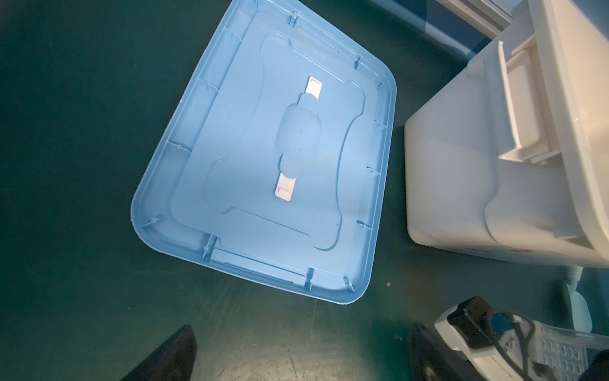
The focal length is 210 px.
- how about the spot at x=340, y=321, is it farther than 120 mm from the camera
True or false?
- True.
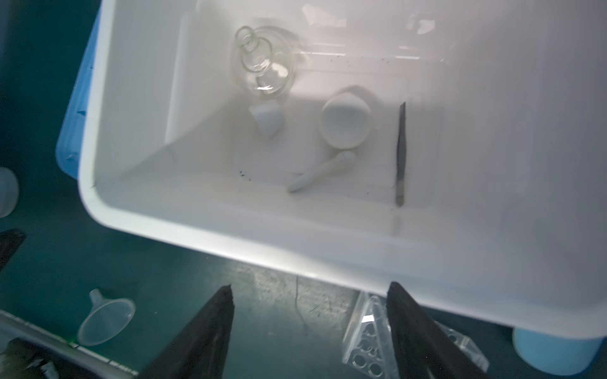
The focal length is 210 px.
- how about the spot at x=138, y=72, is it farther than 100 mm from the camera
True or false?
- True.
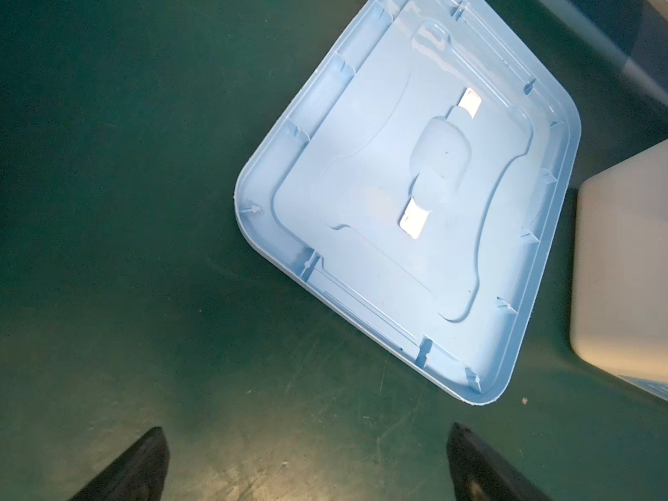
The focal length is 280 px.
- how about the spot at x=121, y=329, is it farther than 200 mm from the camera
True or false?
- False.
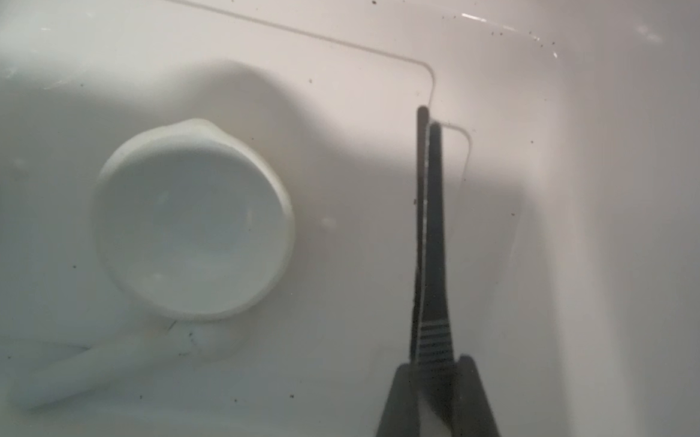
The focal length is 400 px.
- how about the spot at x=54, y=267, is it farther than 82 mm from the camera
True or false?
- True.
